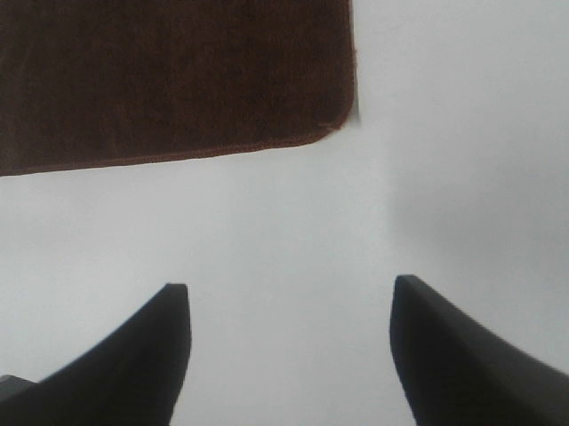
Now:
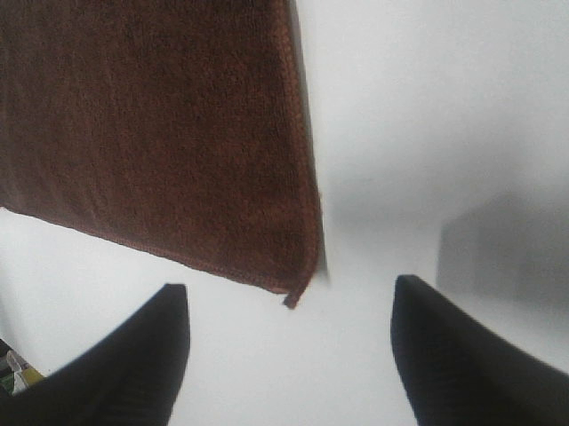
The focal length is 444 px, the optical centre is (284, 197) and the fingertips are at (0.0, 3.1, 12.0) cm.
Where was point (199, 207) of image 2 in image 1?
[241, 93]
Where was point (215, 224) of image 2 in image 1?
[257, 103]
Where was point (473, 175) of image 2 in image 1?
out of view
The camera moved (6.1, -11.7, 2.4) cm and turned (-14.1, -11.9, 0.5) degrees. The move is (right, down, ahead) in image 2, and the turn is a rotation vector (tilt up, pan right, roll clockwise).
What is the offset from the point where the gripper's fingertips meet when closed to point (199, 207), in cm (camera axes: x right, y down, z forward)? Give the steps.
Same point in image 1: (241, 93)
Lens distortion: small
Corrected for the turn = (241, 93) rotated by (14.1, 11.9, -0.5) degrees = (333, -33)
Shift in y = -33 - 207 = -240 px
Pixels from centre = -33 - 197 = -230 px
Depth = (focal length * move down - pixels from centre * move ahead) / shift = (444 * (-11.7) - (-230) * 2.4) / (-240) = (-5194.8 - (-552)) / (-240) = -4642.8 / (-240) = 19.3 cm
Right of the camera = (x - centre x) * depth / focal length = (199 - 284) * 19.3 / 444 = -3.7 cm
Down from the camera = (y - centre y) * depth / focal length = (207 - 197) * 19.3 / 444 = 0.4 cm
From the fingertips = (right, down, depth) - fingertips = (-3.7, 0.4, 19.3) - (0.0, 3.1, 12.0) = (-3.7, -2.7, 7.3) cm
If I closed now, would that point be between the fingertips? no
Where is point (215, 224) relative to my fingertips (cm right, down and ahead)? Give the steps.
Same point in image 1: (257, 103)
Lens distortion: small
Corrected for the turn = (257, 103) rotated by (14.1, 11.9, -0.5) degrees = (351, -22)
Shift in y = -22 - 224 = -246 px
Pixels from centre = -22 - 197 = -219 px
Depth = (focal length * move down - pixels from centre * move ahead) / shift = (444 * (-11.7) - (-219) * 2.4) / (-246) = (-5194.8 - (-525.6)) / (-246) = -4669.2 / (-246) = 19.0 cm
Right of the camera = (x - centre x) * depth / focal length = (215 - 284) * 19.0 / 444 = -3.0 cm
Down from the camera = (y - centre y) * depth / focal length = (224 - 197) * 19.0 / 444 = 1.2 cm
From the fingertips = (right, down, depth) - fingertips = (-3.0, 1.2, 19.0) - (0.0, 3.1, 12.0) = (-3.0, -1.9, 7.0) cm
If I closed now, would that point be between the fingertips? no
